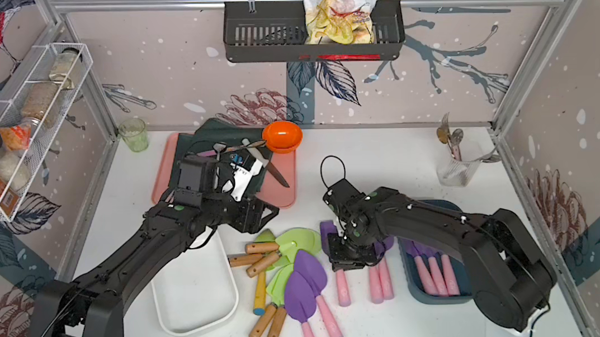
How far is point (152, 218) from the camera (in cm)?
62.0
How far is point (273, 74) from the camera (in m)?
1.15
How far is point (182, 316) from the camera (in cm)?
86.6
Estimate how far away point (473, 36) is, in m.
1.08
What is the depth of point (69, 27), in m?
1.00
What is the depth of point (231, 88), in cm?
118.2
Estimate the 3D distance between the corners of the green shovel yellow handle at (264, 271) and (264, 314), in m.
0.10
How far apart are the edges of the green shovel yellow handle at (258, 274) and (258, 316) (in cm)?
9.2
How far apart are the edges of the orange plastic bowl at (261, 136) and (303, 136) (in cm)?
11.9
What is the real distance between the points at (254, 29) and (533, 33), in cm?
72.2
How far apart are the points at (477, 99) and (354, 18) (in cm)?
57.1
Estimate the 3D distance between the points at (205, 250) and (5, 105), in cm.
47.2
